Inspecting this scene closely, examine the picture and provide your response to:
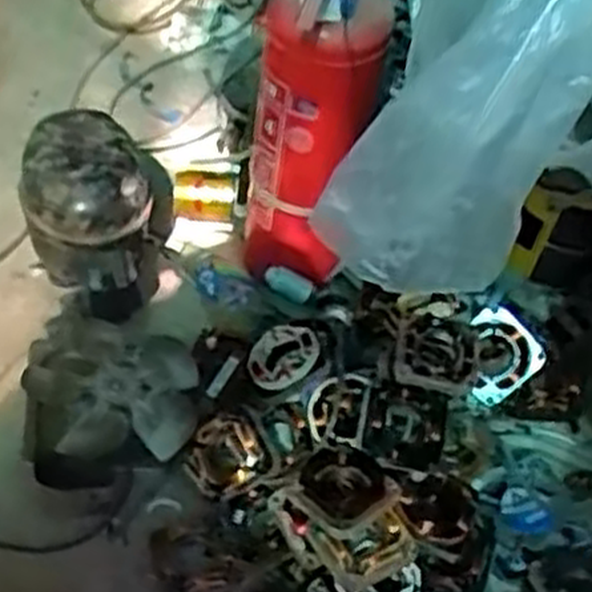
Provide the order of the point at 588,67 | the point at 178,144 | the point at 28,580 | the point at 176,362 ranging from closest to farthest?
the point at 588,67 < the point at 28,580 < the point at 176,362 < the point at 178,144

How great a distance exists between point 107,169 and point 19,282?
19.0cm

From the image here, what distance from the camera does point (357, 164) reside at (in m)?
0.613

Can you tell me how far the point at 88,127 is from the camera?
106.6 centimetres

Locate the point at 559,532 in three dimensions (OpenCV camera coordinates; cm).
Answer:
(26.5, 23.9, 96.5)

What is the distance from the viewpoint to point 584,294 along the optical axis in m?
1.145

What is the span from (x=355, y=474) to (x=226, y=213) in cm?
46.1

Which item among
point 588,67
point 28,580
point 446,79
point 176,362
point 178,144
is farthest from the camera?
point 178,144

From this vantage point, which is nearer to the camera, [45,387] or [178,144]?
[45,387]

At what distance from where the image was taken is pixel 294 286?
1149 millimetres

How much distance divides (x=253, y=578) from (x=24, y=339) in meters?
0.384

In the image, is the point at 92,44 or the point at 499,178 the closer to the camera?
the point at 499,178

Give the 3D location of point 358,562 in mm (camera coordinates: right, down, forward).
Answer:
(57, 240, 848)

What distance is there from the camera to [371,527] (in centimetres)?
87.9

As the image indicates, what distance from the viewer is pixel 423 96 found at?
2.077 feet

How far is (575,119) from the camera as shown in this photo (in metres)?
0.578

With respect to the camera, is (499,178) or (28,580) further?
(28,580)

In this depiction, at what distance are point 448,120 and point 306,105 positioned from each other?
38.3 cm

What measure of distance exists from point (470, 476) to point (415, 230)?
44.8cm

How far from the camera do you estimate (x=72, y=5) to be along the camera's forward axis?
1.499 m

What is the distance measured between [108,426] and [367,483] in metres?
0.276

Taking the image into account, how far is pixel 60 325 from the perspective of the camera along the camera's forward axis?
107.1 cm

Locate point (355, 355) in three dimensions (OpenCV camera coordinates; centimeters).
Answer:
(6.1, 6.2, 99.1)
